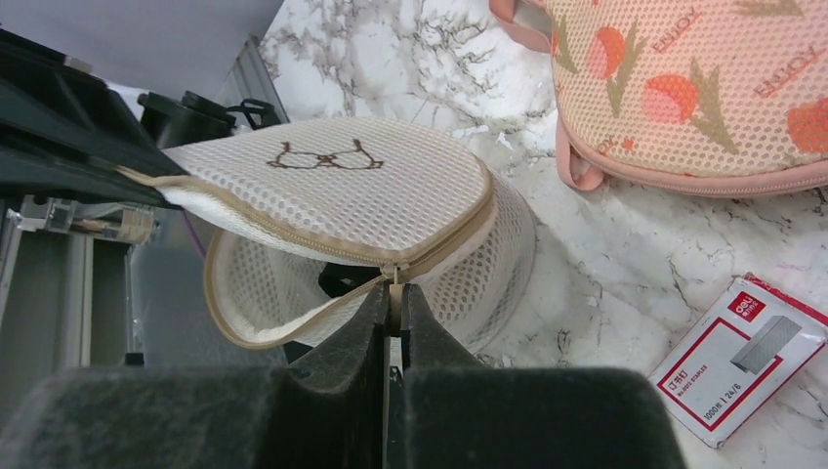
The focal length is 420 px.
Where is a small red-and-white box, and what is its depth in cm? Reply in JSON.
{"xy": [757, 336], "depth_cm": 17.9}
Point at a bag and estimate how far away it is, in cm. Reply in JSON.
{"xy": [691, 78], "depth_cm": 18.7}
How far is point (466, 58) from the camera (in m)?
0.347
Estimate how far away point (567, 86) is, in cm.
23.6
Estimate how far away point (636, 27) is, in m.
0.210
